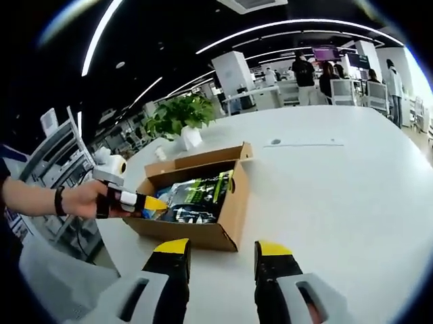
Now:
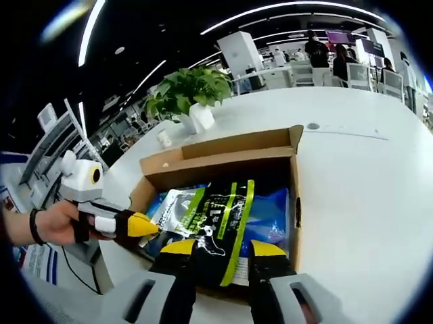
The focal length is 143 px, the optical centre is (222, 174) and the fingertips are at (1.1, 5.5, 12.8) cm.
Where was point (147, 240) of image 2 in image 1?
[159, 214]
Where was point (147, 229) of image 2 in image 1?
[159, 205]
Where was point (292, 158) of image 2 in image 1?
[236, 162]
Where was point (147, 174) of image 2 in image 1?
[149, 176]
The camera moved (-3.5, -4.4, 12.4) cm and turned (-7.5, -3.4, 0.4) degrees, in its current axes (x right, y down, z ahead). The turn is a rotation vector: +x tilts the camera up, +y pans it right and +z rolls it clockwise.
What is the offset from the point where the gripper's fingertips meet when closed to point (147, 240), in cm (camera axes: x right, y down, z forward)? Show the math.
In image 1: (159, 214)
Lens distortion: too large to triangulate
Estimated depth ~ 17.9 cm
Right of the camera ~ -11.3 cm
Down from the camera ~ 10.1 cm
From the fingertips = (right, down, depth) - fingertips = (-11.3, 10.1, 17.9) - (1.1, 5.5, 12.8) = (-12.4, 4.6, 5.1) cm
If I closed now, would that point be between the fingertips? no
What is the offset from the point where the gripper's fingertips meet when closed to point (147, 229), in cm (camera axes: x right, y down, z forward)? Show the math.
In image 1: (159, 205)
Lens distortion: too large to triangulate
Estimated depth ~ 17.3 cm
Right of the camera ~ -10.6 cm
Down from the camera ~ 7.8 cm
From the fingertips = (right, down, depth) - fingertips = (-10.6, 7.8, 17.3) - (1.1, 5.5, 12.8) = (-11.7, 2.3, 4.5) cm
If I closed now, would that point be between the fingertips? no
